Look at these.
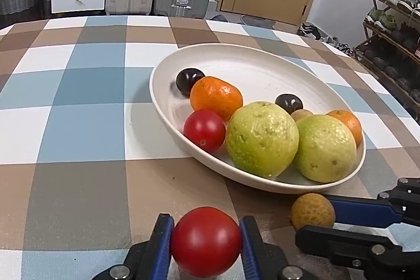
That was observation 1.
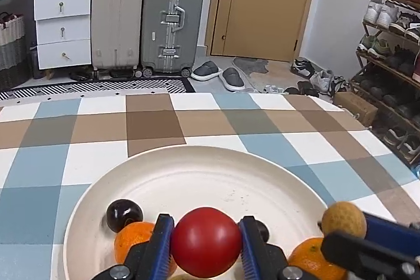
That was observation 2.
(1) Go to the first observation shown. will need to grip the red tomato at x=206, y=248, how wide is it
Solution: 3.0 centimetres
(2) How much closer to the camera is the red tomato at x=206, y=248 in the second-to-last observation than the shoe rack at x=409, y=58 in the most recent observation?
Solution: 97.2 centimetres
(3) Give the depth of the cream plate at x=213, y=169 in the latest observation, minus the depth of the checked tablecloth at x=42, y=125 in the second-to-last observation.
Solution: 6.4 centimetres
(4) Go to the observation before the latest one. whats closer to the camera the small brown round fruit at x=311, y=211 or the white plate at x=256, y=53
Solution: The small brown round fruit
